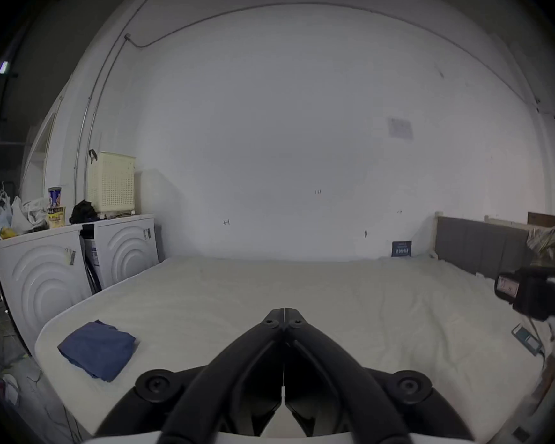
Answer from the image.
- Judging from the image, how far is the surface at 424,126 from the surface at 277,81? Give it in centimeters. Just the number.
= 120.7
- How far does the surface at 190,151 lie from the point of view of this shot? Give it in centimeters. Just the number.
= 125.6
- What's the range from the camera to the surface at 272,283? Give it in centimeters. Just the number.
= 80.2
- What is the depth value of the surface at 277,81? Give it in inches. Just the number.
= 44.4
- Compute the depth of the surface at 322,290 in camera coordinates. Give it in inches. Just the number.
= 28.5
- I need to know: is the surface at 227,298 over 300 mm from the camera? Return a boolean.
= true
